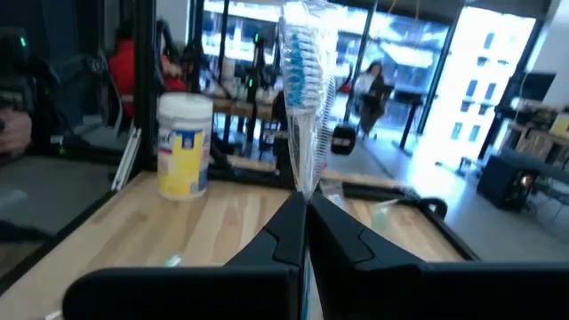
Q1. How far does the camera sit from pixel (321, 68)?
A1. Roughly 107 millimeters.

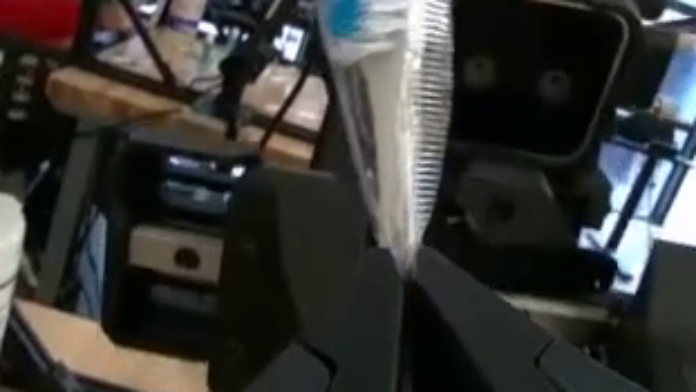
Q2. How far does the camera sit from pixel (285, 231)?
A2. Roughly 158 millimeters.

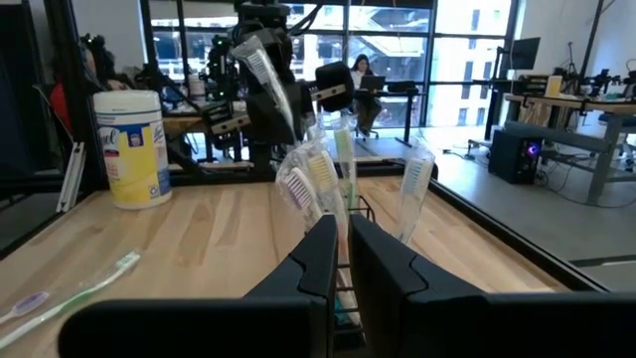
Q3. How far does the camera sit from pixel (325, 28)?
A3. Roughly 4514 millimeters.

